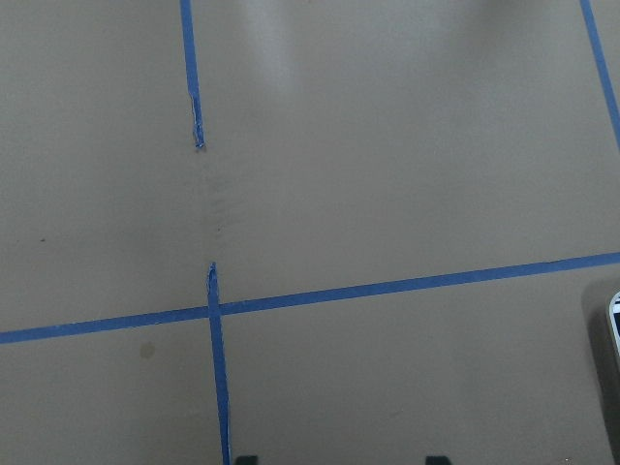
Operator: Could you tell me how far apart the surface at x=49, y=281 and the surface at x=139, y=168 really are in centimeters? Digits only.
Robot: 12.6
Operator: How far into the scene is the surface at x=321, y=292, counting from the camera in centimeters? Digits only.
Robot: 40.0
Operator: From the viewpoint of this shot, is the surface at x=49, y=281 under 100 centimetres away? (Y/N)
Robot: Y
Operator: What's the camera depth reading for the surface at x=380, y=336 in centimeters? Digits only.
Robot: 39.5
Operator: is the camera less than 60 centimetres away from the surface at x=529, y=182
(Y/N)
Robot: Y
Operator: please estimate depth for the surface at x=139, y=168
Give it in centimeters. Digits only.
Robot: 41.3
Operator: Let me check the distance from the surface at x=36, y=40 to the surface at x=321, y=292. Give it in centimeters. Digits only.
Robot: 36.3
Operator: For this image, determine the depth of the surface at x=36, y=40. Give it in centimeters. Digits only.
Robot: 43.0
